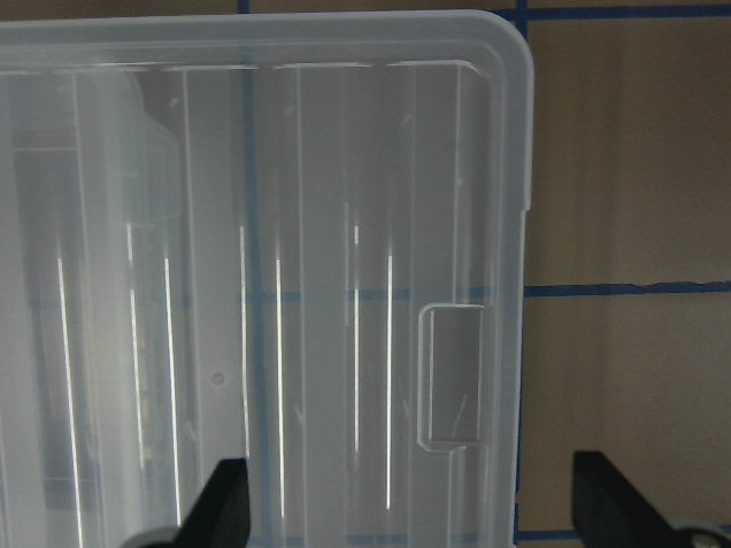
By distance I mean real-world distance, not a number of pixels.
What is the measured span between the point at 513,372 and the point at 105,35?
0.294 meters

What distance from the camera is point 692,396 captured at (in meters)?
0.495

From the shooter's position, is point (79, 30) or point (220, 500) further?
point (79, 30)

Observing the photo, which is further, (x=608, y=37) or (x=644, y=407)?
(x=644, y=407)

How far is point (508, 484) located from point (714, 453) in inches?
11.91

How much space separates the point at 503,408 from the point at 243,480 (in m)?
0.208

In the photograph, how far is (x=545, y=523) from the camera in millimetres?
514

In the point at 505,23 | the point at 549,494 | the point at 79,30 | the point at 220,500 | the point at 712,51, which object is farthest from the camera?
the point at 549,494

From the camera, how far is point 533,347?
49.2cm

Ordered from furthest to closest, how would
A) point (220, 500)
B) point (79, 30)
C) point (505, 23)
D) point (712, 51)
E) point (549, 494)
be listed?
point (549, 494) > point (712, 51) > point (79, 30) > point (505, 23) > point (220, 500)

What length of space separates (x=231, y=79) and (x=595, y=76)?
317 millimetres

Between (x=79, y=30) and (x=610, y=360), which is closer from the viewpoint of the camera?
(x=79, y=30)

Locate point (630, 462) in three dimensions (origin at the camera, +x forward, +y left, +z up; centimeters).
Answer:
(50.4, -25.3, -18.0)

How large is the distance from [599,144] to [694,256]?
136 mm

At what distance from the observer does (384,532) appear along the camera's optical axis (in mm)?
518

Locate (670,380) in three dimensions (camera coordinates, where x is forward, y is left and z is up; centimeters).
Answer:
(49.3, -28.6, -10.0)

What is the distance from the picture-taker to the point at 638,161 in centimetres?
46.7

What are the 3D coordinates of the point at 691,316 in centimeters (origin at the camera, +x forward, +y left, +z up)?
(48.5, -30.0, -3.9)

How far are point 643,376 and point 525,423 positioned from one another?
11.7 centimetres

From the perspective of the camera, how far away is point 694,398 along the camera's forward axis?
495 mm

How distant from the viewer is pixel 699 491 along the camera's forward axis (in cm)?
50.7

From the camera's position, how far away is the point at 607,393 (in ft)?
1.627

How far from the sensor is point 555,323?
488 millimetres
